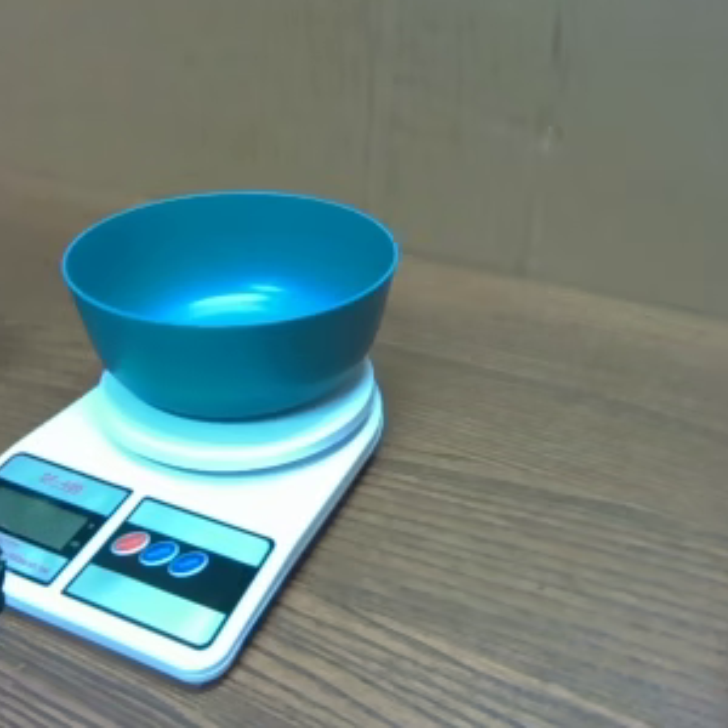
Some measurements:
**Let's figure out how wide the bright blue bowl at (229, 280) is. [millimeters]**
Close to 136 millimeters.

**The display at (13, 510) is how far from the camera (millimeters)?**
Estimated at 342 millimeters.

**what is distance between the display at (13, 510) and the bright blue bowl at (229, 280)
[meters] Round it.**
Straight line: 0.18 meters.

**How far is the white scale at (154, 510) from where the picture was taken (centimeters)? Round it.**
Roughly 34 centimeters.

